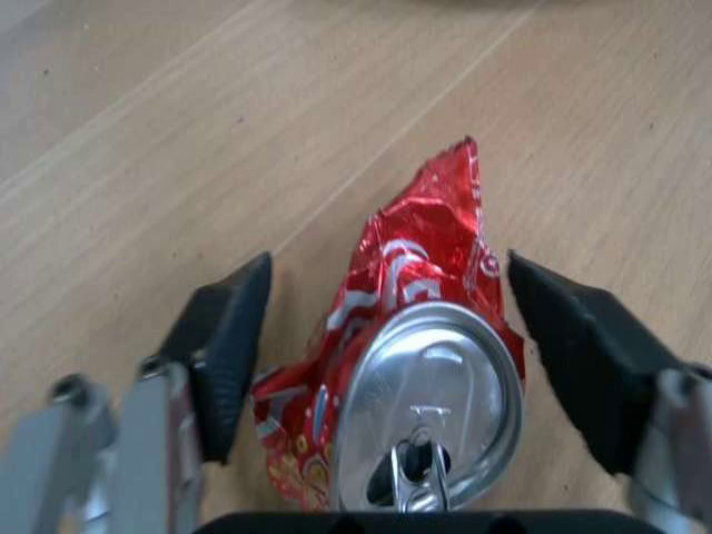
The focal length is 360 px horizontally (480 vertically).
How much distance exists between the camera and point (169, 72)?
0.230 meters

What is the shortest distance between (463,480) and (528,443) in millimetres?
40

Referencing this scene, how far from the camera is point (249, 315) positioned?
0.109 m

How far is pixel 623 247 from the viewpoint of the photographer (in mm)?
147

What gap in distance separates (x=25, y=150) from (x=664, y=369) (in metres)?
0.316

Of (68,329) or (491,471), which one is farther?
(68,329)

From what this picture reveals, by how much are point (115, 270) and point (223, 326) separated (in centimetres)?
12.0

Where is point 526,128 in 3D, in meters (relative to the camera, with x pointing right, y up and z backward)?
(0.086, 0.053, -0.175)

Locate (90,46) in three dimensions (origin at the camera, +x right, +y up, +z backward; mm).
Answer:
(-187, 121, -254)

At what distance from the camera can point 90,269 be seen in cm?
17.9

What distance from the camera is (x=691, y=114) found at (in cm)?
16.7

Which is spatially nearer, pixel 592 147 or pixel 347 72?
pixel 592 147

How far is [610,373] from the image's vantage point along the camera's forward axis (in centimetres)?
8.2

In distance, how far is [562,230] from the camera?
152 mm

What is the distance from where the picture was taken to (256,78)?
21.7 cm

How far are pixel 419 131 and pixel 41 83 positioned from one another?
0.852 ft
